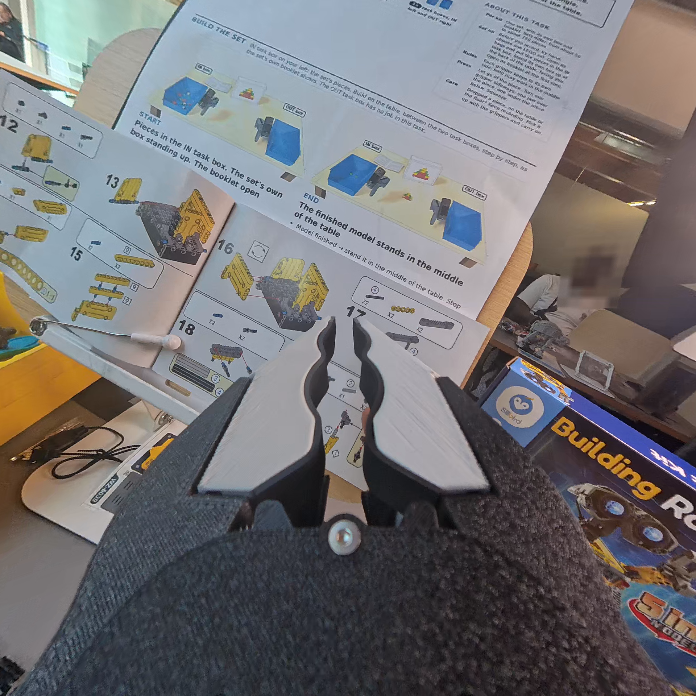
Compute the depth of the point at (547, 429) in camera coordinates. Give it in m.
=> 0.303 m
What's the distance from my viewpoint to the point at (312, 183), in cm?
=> 19.4 cm
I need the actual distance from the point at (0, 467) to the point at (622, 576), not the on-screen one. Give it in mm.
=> 583 mm
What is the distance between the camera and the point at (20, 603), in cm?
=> 20.3 cm
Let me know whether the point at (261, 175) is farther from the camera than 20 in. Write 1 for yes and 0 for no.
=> 0
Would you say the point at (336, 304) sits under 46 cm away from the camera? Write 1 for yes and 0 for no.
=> 1
